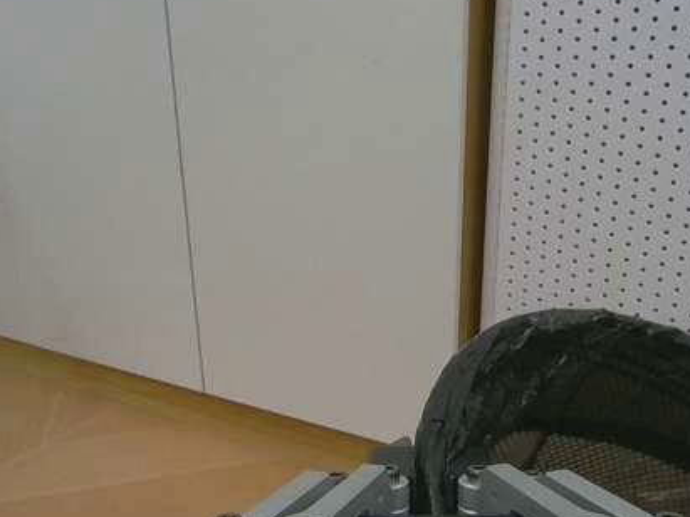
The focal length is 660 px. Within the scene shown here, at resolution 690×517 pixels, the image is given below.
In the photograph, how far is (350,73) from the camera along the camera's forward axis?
753mm

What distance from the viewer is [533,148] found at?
2.229 feet

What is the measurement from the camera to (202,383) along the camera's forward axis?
3.282ft

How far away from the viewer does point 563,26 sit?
0.64 meters

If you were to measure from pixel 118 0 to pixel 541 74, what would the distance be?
1.826 ft

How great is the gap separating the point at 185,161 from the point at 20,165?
336 mm

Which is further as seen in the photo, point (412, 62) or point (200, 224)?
point (200, 224)

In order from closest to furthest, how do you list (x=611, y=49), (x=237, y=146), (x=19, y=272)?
(x=611, y=49)
(x=237, y=146)
(x=19, y=272)

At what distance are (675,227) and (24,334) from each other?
1.06 meters

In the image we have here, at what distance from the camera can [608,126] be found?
0.64 meters

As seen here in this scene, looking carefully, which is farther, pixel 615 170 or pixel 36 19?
pixel 36 19

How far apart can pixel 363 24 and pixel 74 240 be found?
0.59 m

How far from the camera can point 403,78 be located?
72.3cm

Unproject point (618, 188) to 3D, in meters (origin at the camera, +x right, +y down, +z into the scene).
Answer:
(0.270, -0.068, 0.642)

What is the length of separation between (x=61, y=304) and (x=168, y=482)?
383 mm

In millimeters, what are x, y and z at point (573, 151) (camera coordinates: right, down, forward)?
(229, -106, 659)

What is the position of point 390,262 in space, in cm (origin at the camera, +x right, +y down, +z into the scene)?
(5.4, 0.6, 78.6)

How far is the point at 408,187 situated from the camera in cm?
75.1

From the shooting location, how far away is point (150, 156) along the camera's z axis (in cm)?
93.6

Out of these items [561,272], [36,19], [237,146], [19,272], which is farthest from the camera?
[19,272]

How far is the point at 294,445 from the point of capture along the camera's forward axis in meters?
0.98

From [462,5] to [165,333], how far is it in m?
0.63

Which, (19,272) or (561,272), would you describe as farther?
(19,272)
